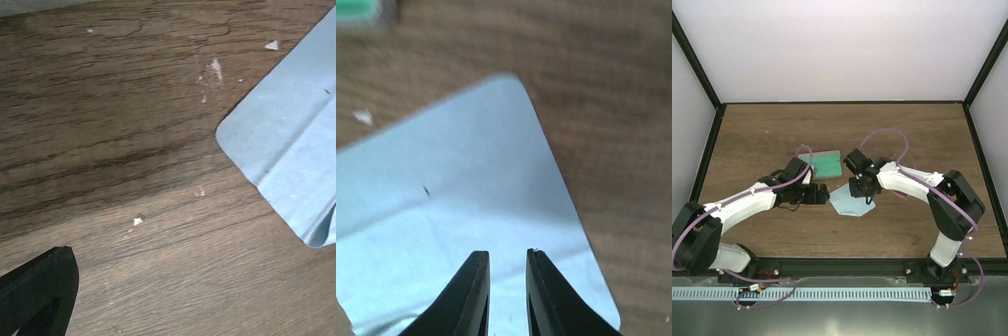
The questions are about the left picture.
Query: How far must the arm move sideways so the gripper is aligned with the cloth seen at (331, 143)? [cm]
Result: 7.4 centimeters to the right
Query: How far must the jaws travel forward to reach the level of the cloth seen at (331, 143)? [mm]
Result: 101 millimeters
